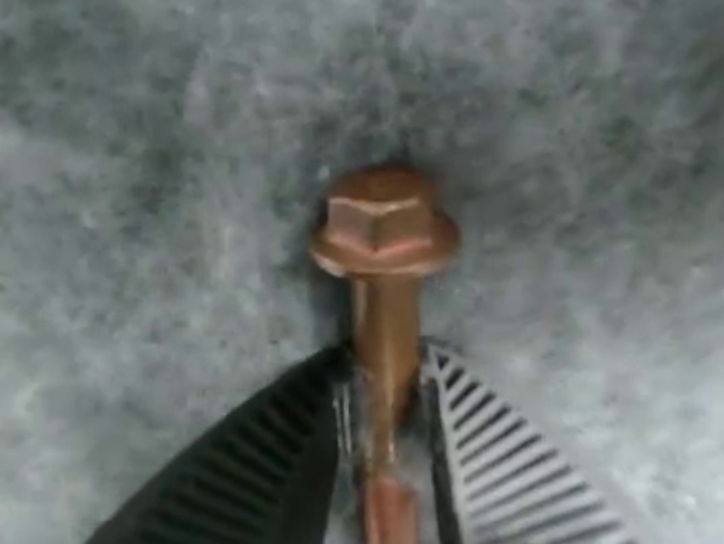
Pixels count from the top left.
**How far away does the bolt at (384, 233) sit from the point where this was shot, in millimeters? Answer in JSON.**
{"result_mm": 98}

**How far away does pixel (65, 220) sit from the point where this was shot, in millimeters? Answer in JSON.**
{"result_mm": 113}

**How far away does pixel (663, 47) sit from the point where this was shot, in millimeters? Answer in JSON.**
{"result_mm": 92}

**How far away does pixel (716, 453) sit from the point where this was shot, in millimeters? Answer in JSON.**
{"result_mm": 115}

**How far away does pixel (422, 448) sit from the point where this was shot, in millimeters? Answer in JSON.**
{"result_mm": 117}

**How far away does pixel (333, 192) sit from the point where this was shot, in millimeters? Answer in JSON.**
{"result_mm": 101}

